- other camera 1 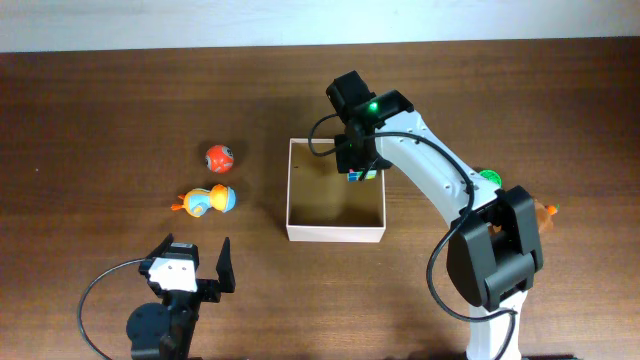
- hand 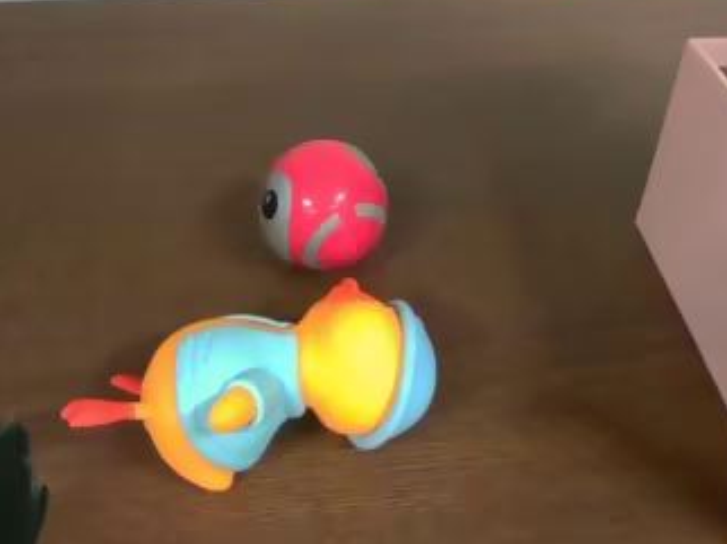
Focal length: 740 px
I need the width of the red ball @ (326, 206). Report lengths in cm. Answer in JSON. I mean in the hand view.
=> {"value_cm": 5.5}
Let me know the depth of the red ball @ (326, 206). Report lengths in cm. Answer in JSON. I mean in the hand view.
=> {"value_cm": 31.0}
